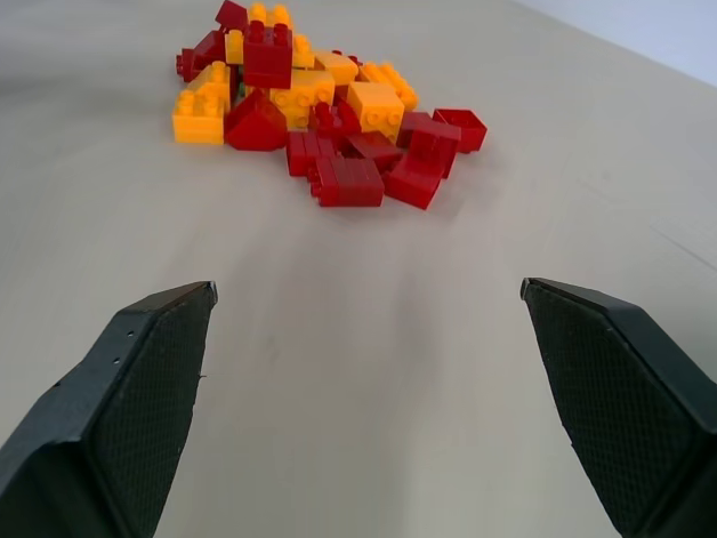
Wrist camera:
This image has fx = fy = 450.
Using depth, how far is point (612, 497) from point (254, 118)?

About 25.6 centimetres.

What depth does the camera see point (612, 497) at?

About 7.2 centimetres.

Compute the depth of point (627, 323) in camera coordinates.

About 7.2 centimetres.

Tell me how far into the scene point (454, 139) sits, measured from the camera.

About 27.2 centimetres.

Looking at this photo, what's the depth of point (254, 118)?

About 26.9 centimetres.

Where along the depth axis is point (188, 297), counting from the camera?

About 8.8 centimetres.

